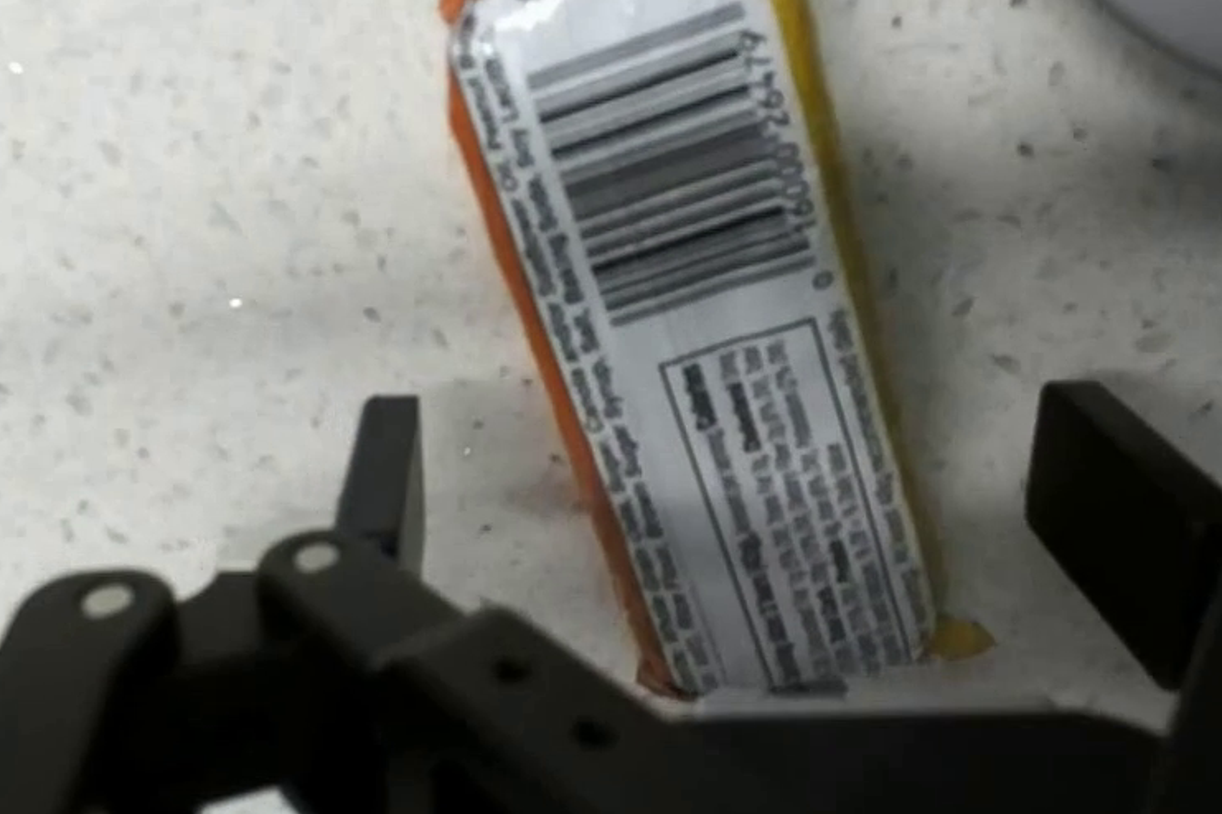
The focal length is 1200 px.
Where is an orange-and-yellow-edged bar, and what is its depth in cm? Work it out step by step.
Location: (693, 289)
Edges: (521, 323), (851, 231)
Apparent size = √((851 - 521)² + (323 - 231)²) = 343 px
Real size ≈ 4.0 cm
Distance = focal length · real size / apparent size = 1200 · 4.0 / 343 = 14.0 cm
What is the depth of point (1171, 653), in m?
0.129
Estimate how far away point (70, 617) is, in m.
0.106
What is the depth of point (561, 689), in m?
0.088
